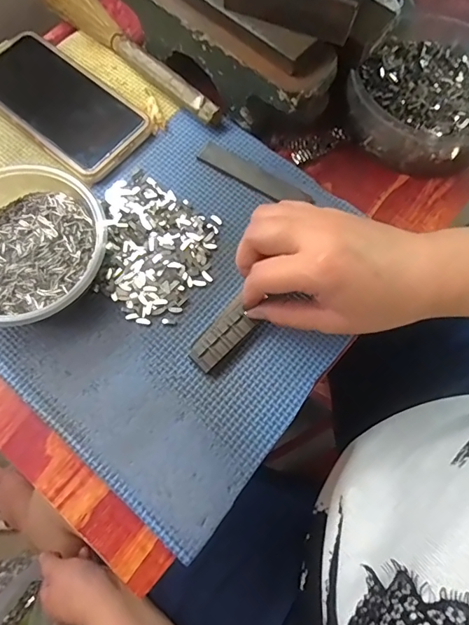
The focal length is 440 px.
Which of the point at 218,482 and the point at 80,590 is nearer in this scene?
the point at 218,482

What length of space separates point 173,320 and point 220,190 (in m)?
0.12

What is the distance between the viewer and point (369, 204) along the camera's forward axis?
1.228 feet

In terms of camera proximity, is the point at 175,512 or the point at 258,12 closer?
the point at 175,512

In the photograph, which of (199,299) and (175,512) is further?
(199,299)

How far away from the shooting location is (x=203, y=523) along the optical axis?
0.918 ft

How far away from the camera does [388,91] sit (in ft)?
1.23

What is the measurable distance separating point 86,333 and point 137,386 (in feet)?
0.18

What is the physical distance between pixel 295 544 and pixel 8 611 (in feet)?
2.24

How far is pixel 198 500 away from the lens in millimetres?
283

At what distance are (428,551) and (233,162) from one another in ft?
0.97

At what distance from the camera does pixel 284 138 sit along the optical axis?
38.9 centimetres

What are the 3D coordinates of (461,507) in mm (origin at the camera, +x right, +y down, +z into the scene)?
(109, 94, 215)

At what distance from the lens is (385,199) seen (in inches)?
14.69

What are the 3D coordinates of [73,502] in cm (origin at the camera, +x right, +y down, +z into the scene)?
(-10.6, 12.6, 28.7)

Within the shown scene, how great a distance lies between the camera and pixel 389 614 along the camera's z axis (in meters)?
0.20

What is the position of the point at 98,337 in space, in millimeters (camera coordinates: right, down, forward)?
(-98, 18, 313)

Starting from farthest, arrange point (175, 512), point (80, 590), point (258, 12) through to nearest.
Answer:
point (80, 590) → point (258, 12) → point (175, 512)

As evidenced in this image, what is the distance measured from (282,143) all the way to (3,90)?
0.793 feet

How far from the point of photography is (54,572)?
0.42m

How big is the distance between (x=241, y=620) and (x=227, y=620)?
0.01 meters

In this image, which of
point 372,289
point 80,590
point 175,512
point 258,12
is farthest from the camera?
point 80,590

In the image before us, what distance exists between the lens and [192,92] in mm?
364
